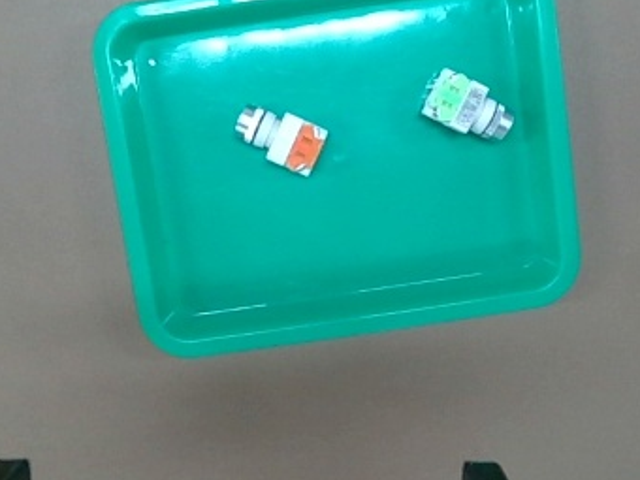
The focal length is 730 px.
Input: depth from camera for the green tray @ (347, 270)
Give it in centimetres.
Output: Approximately 57.8 centimetres.
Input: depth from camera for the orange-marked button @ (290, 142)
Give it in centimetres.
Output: Approximately 53.7 centimetres.
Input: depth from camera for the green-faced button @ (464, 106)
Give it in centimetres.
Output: Approximately 53.6 centimetres.
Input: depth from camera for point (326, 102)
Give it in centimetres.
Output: Approximately 55.0 centimetres.
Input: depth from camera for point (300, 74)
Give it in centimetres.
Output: Approximately 54.5 centimetres.
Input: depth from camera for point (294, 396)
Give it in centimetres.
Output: Approximately 60.4 centimetres.
